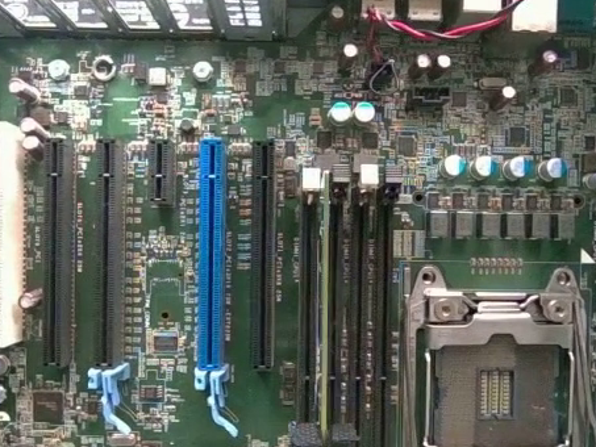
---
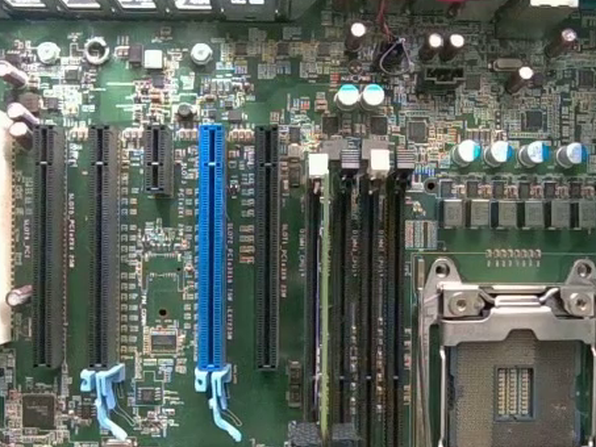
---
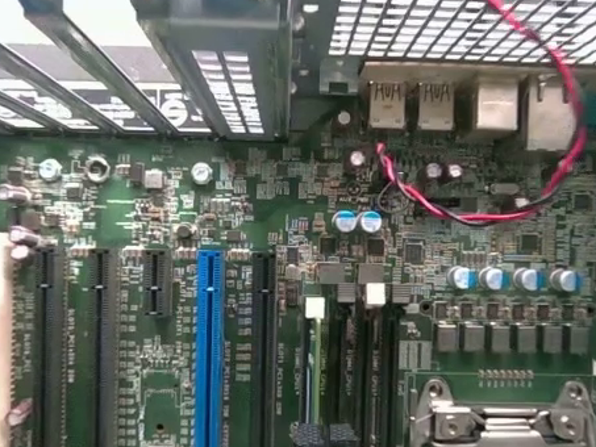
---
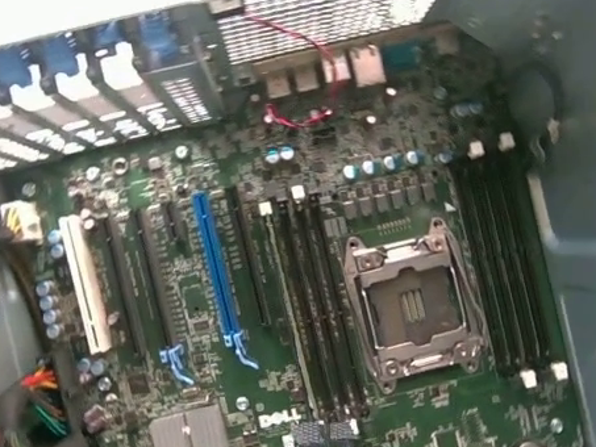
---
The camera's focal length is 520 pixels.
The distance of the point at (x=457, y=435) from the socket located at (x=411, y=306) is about 90 mm.
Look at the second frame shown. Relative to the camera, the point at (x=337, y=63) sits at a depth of 204 mm.
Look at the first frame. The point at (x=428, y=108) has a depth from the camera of 216 mm.
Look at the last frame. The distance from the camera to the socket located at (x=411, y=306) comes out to 333 mm.
